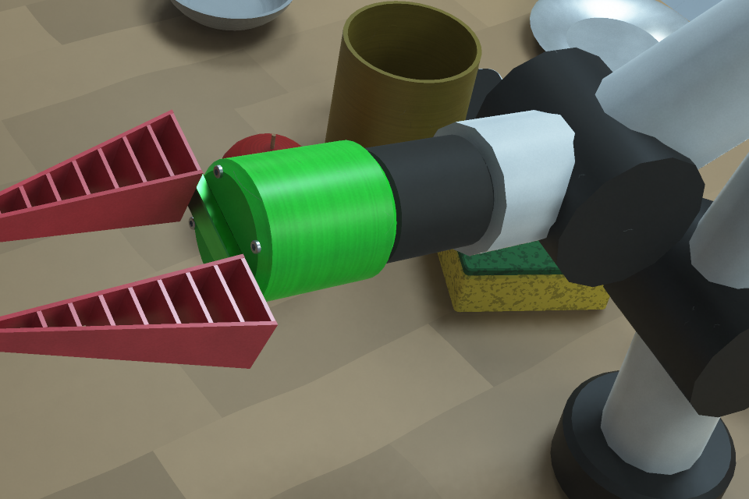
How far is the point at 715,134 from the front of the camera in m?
0.556

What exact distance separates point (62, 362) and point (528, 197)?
12.54 inches

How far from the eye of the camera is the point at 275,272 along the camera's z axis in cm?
47.8

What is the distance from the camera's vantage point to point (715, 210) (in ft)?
2.037

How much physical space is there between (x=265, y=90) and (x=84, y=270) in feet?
0.726

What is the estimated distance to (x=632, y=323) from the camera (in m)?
0.656

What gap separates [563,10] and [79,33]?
14.98 inches

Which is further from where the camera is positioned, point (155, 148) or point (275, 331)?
point (275, 331)

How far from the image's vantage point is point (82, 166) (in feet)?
1.573

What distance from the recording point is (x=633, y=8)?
1084mm

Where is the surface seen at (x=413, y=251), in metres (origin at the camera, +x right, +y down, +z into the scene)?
(0.016, 0.001, 0.525)

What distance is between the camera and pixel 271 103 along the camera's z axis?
3.071ft

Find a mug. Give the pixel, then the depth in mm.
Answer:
[406, 53], 886 mm

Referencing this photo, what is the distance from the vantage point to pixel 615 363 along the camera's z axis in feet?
2.630

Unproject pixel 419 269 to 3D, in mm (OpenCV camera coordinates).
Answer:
(28, 13, 836)

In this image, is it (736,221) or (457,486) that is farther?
(457,486)

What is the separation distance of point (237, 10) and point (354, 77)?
0.734 feet

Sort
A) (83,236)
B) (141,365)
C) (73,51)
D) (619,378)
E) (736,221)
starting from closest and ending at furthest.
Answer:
1. (736,221)
2. (619,378)
3. (141,365)
4. (83,236)
5. (73,51)
